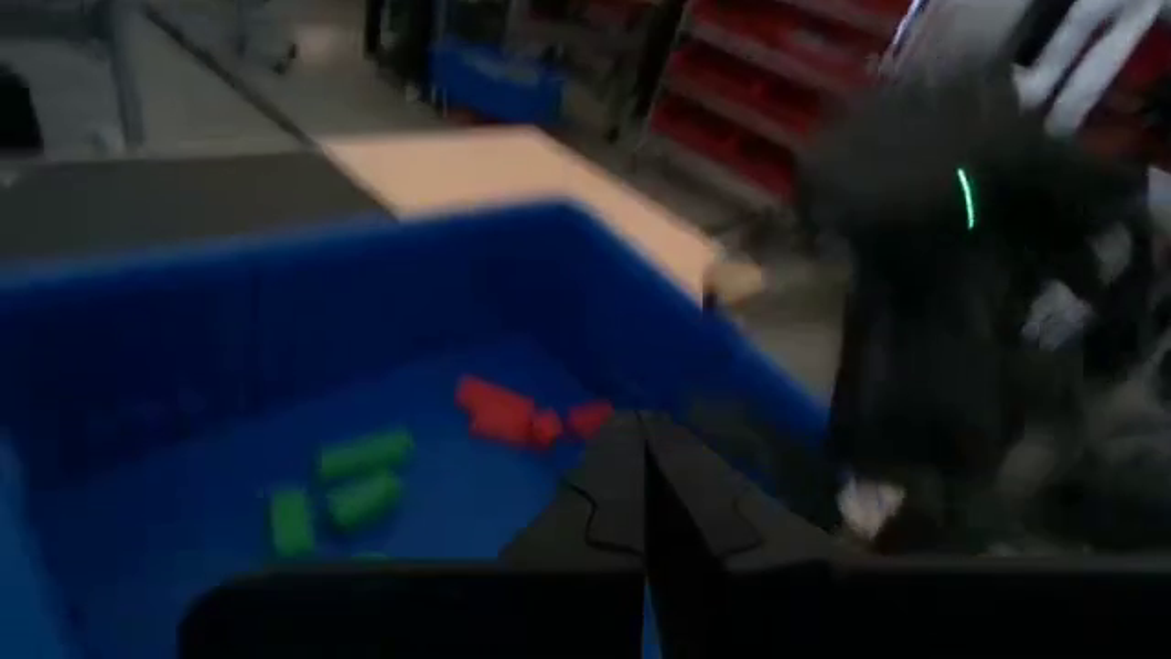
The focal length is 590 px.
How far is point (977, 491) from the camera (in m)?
0.230
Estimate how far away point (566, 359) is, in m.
0.768
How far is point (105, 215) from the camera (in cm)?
70.8
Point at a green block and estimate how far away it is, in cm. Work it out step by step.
Location: (379, 451)
Endpoints: (319, 467), (413, 443)
Apparent span = sqrt((413 - 319)^2 + (467 - 443)^2) = 97 px
True span: about 8.8 cm
Distance from the camera = focal length * true span / apparent span = 590 * 8.8 / 97 = 53.5 cm
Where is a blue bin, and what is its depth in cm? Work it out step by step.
Location: (502, 85)
Endpoints: (431, 65), (561, 104)
Apparent span = sqrt((561 - 431)^2 + (104 - 65)^2) = 136 px
True span: about 71.2 cm
Distance from the camera = focal length * true span / apparent span = 590 * 71.2 / 136 = 308.9 cm
